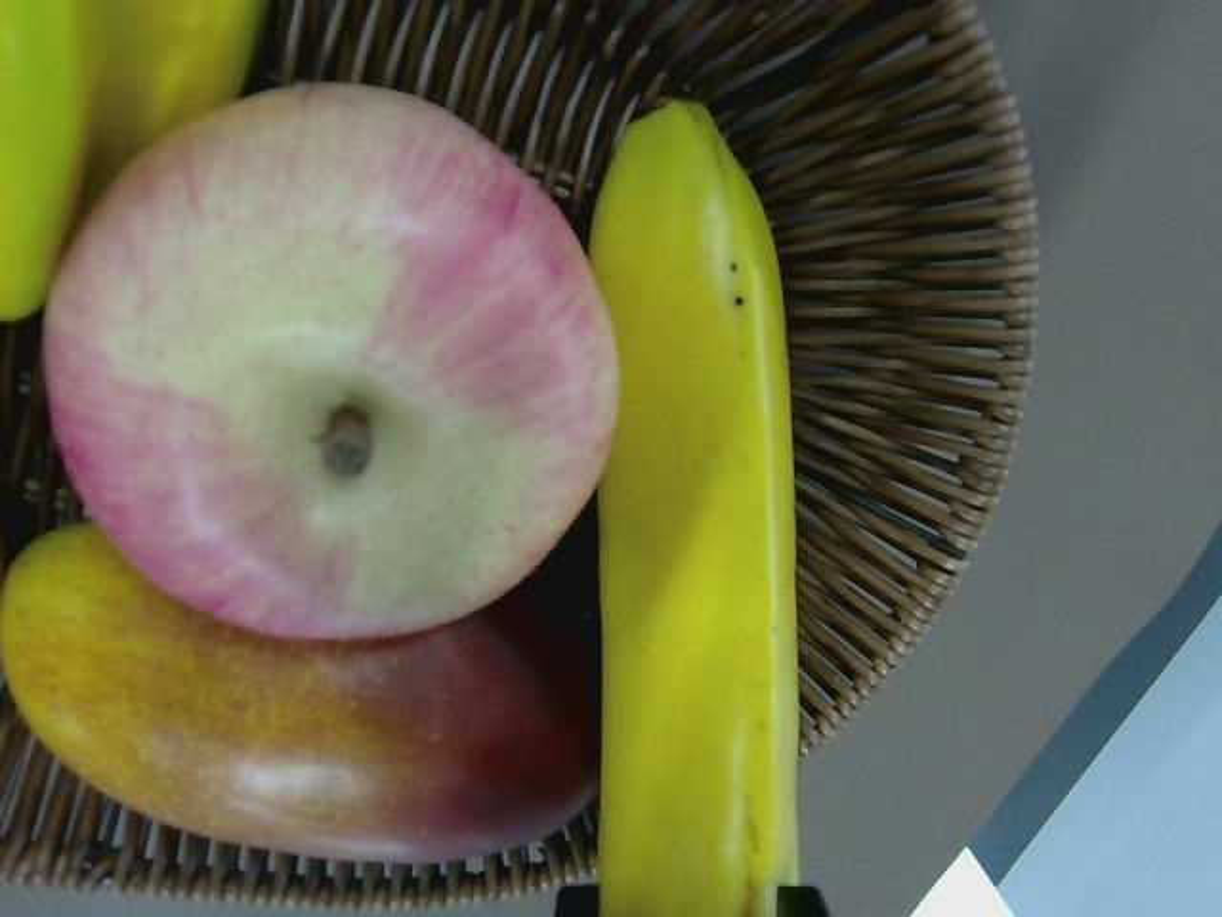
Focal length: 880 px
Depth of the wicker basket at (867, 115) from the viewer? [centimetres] About 15.8 centimetres.
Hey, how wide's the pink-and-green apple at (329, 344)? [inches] Something like 3.1 inches.
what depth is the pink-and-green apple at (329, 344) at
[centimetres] 11.0 centimetres or so.
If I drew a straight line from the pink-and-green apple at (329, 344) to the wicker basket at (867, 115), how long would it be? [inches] approx 4.2 inches
